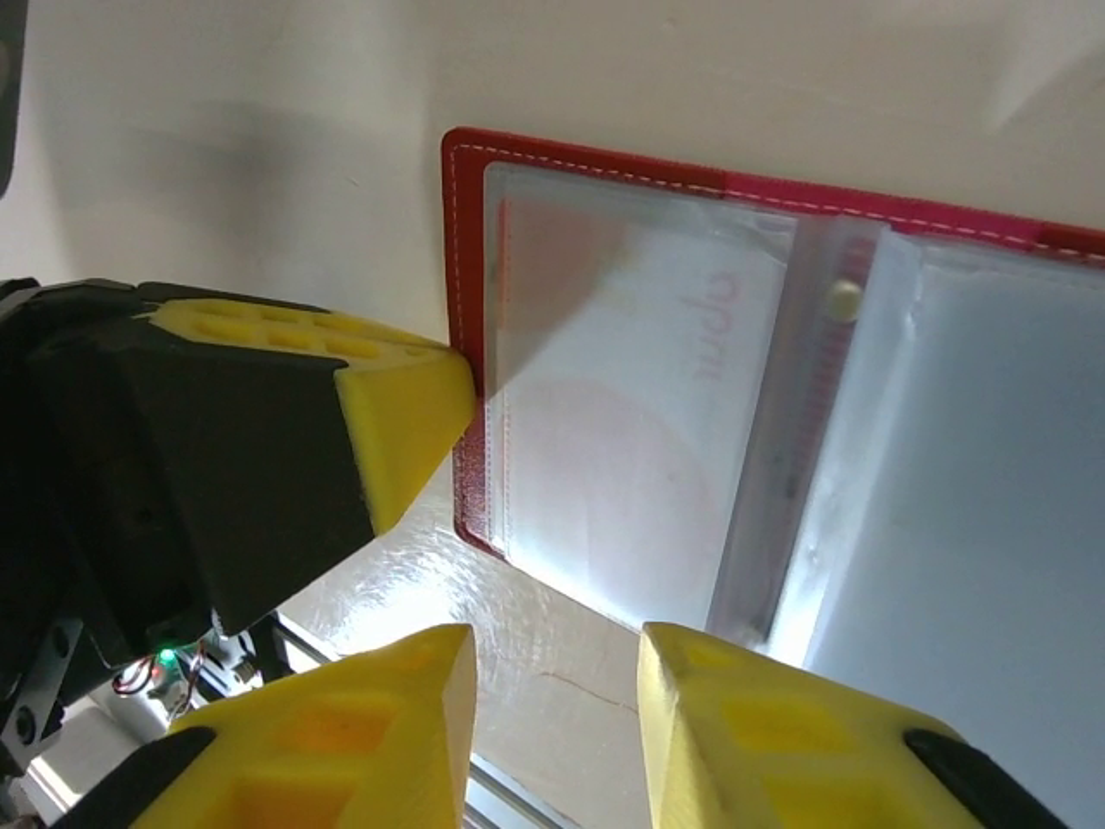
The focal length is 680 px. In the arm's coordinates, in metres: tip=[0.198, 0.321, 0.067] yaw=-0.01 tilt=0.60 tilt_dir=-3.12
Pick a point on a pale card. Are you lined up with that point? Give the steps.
Pale card: pixel (639, 398)
Where the gripper would land if lowered vertically: (698, 499)
Gap right in the picture ≈ -0.014 m
Gap up in the picture ≈ 0.017 m
Picture right, in the arm's axes = (cos(yaw), sin(yaw)) = (cos(-0.01), sin(-0.01)) = (1.000, -0.010)
Picture up, in the arm's axes = (-sin(yaw), cos(yaw)) = (0.010, 1.000)
Move = gap right × picture right + gap up × picture up = -0.014 × (1.000, -0.010) + 0.017 × (0.010, 1.000) = (-0.014, 0.017) m
New position = tip + move = (0.198, 0.321) + (-0.014, 0.017) = (0.184, 0.338) m
Length of the move = √((-0.014)² + 0.017²) = 0.022 m
Lined up (within 0.02 m)? 0.022 ≥ 0.02, so no
